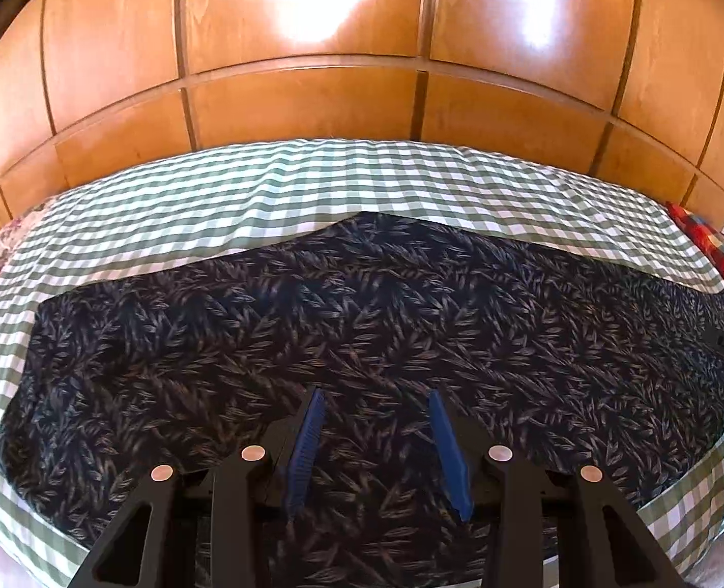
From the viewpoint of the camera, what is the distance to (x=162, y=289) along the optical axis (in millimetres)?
187

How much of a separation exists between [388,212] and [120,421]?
0.26 metres

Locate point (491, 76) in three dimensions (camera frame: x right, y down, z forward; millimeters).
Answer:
(194, -346, 373)

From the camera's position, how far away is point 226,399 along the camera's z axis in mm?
133

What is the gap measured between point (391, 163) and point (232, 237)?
0.684 ft

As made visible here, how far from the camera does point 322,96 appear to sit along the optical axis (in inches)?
16.26

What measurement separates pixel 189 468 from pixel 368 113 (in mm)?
493

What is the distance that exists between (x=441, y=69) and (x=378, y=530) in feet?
1.74

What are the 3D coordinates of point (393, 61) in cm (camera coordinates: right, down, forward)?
(4.0, -35.0, 37.2)

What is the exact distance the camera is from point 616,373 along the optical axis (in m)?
0.15

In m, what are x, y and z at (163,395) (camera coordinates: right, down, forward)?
(-0.101, 0.049, 0.129)

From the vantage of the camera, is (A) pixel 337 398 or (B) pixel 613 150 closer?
(A) pixel 337 398

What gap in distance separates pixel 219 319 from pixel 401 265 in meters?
0.12

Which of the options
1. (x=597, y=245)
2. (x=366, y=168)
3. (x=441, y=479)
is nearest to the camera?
(x=441, y=479)

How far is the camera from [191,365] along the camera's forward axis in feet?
0.49

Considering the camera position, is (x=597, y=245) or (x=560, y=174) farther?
(x=560, y=174)

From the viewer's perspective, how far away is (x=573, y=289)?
196 mm

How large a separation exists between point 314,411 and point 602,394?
0.17 metres

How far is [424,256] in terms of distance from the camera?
21.0 cm

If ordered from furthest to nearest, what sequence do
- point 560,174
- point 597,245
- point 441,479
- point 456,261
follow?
1. point 560,174
2. point 597,245
3. point 456,261
4. point 441,479

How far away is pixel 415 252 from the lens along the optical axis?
0.21 meters

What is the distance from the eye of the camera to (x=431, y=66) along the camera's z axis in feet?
1.23

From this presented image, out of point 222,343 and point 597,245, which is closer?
point 222,343
